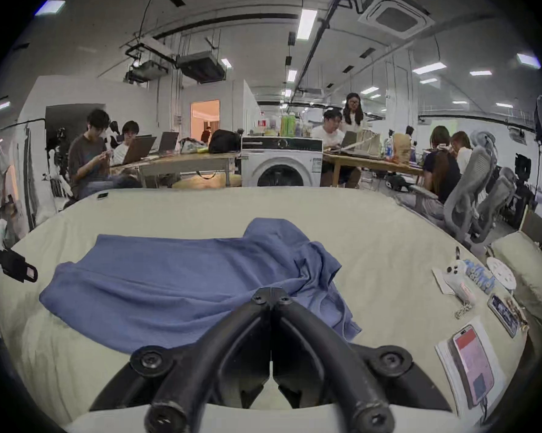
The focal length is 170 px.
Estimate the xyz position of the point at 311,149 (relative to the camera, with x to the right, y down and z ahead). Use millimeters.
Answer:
(286, -476, 1143)

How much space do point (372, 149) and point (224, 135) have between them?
3.651 ft

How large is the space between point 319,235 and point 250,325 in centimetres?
40.6

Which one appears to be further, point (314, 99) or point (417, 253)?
point (314, 99)

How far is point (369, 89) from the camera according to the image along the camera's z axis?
5.050 metres

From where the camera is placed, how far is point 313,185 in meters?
1.259

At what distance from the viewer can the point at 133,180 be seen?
3.842 feet

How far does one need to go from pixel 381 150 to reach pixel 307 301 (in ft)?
4.736

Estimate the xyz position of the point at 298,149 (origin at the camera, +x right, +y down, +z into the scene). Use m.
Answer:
(0.195, -0.468, 1.141)

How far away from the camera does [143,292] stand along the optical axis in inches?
9.43

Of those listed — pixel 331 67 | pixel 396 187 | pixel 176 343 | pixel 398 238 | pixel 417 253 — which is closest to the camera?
pixel 176 343

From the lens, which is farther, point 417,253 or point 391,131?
point 391,131

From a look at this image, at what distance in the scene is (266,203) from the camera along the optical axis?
0.686m

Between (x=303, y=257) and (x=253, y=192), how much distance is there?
0.563 metres

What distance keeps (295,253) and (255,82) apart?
830.2cm

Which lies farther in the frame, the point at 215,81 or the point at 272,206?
the point at 215,81

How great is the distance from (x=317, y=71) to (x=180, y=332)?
9019 mm

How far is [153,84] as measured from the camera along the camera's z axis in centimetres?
381.8

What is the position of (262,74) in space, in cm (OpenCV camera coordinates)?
(-37.6, -608.1, 576.1)

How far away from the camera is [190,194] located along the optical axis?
79.5 cm

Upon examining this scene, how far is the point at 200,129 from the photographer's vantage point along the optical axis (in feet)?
18.015

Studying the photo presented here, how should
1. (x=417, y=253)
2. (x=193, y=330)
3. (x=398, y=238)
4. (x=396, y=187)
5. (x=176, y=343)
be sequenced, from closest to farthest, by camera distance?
(x=176, y=343) → (x=193, y=330) → (x=417, y=253) → (x=398, y=238) → (x=396, y=187)

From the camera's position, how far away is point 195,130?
5470 mm
